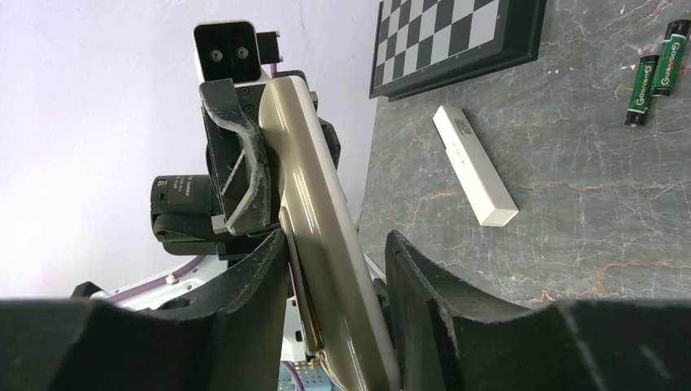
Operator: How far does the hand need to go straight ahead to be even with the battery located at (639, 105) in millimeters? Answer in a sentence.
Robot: Along the tool axis, the battery located at (639, 105) sits beyond the tool tip by 102 millimeters.
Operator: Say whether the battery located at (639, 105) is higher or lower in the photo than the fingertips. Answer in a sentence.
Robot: In the photo, the battery located at (639, 105) appears higher than the fingertips.
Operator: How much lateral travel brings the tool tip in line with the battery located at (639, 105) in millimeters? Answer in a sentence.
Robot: In the left-right direction, the battery located at (639, 105) is displaced from the claw by 188 millimeters right.
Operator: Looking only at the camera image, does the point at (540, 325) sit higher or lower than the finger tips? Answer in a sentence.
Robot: In the camera image, the point at (540, 325) appears lower than the finger tips.
